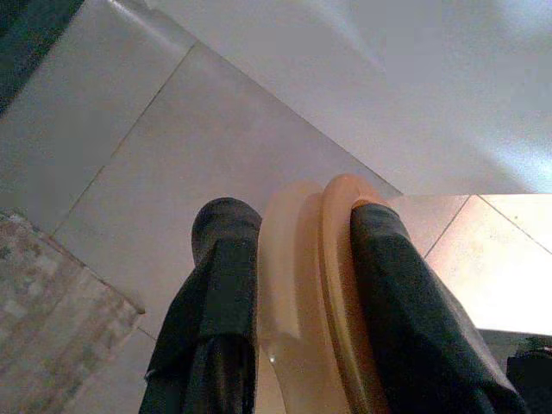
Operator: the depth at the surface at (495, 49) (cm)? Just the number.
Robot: 26.5
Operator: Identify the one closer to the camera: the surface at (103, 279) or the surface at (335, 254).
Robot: surface at (335, 254)
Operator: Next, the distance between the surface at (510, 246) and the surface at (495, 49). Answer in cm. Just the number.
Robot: 71.4
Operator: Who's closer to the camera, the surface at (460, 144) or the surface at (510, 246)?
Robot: surface at (460, 144)
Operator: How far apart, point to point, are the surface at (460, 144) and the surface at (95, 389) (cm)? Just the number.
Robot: 78.9
